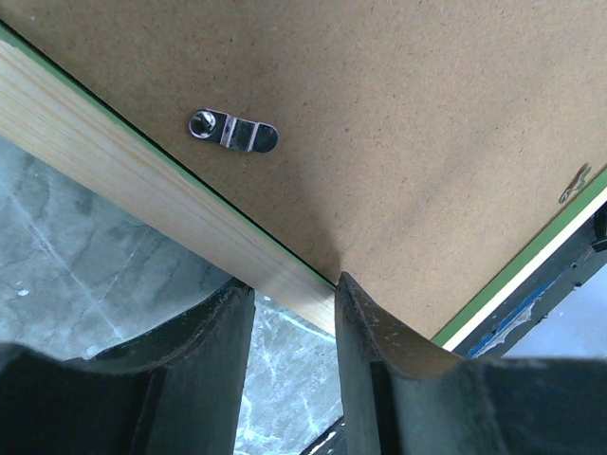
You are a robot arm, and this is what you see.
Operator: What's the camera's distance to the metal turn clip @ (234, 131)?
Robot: 108mm.
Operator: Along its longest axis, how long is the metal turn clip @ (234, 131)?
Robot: It measures roughly 25mm.
